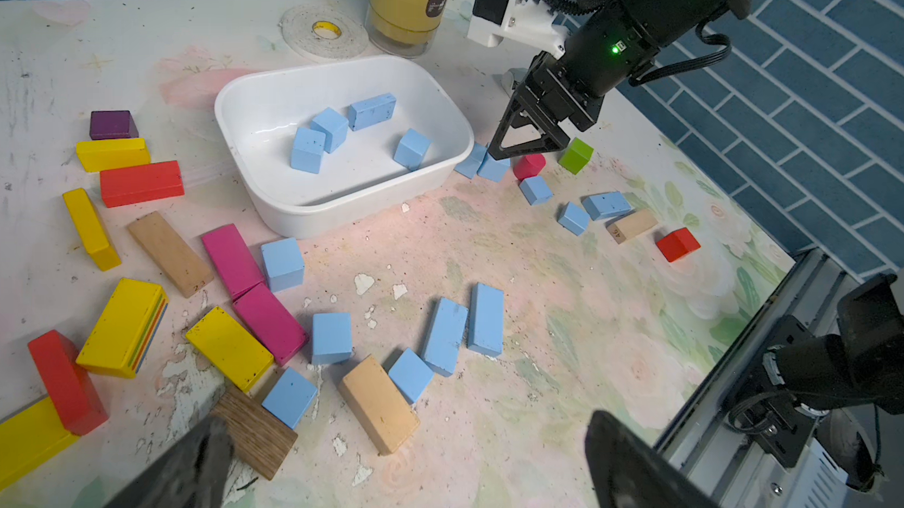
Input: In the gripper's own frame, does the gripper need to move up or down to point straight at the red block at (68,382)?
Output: Down.
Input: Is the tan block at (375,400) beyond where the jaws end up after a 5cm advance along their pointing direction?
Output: Yep.
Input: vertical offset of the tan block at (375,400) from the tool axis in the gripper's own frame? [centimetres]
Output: 14.8cm down.
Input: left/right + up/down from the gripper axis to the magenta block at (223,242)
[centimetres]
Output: 15.6cm left, 7.7cm down.
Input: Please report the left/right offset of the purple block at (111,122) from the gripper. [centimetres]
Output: 26.5cm left.
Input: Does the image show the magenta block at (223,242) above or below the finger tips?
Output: Above.
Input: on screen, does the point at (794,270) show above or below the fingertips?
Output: Above.
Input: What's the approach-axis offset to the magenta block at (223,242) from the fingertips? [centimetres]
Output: 20.5cm.
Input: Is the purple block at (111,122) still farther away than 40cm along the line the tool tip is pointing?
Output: Nope.
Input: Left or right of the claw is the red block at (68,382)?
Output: Left.
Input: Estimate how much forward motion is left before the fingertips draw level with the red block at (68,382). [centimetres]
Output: 9.4cm.
